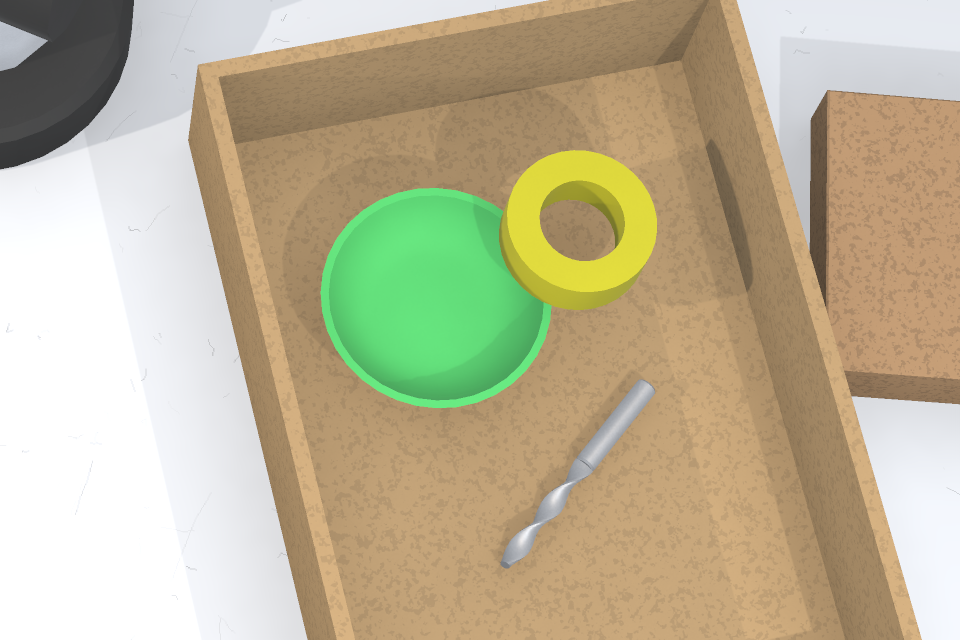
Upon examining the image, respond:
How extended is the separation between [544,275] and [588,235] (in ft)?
0.180

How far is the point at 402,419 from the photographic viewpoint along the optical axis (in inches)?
51.89

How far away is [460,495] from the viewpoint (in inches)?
51.63

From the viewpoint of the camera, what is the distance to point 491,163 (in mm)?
1355

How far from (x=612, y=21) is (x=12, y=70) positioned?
22.2 cm

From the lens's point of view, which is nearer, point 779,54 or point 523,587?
point 523,587

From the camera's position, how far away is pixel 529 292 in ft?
4.322

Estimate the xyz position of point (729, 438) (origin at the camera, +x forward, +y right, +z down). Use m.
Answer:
(1.332, 0.093, 0.044)

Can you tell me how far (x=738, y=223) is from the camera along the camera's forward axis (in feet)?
4.408

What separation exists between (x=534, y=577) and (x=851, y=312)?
154mm

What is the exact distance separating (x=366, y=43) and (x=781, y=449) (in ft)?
0.719

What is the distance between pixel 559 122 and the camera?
1363mm

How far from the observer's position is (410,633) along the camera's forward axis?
1.293 m

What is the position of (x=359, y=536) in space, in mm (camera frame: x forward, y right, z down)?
(1302, -44, 79)

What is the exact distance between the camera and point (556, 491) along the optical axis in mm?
1309
